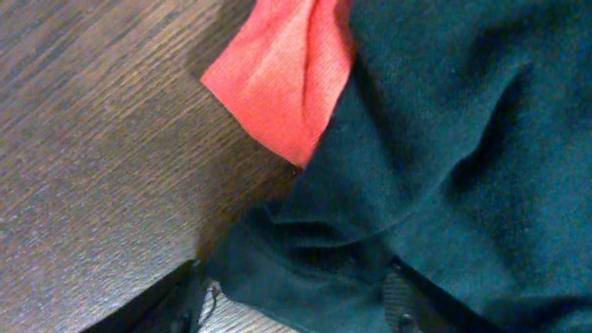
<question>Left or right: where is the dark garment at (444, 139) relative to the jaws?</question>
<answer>right</answer>
